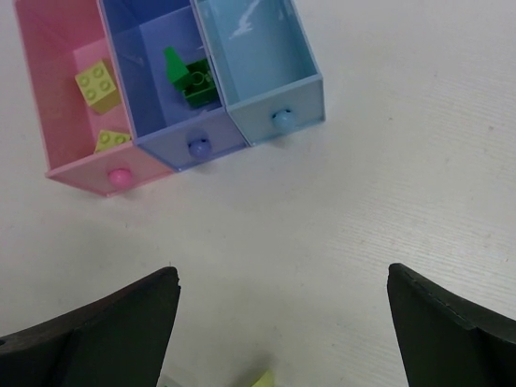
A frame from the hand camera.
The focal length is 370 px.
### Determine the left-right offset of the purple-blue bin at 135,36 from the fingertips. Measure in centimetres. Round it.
14 centimetres to the left.

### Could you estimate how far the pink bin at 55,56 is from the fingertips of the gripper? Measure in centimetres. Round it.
Approximately 34 centimetres.

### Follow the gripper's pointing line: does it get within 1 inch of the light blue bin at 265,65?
No.

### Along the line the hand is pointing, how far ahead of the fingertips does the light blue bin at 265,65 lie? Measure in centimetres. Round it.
Approximately 26 centimetres.

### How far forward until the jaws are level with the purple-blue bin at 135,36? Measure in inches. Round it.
Approximately 11 inches.

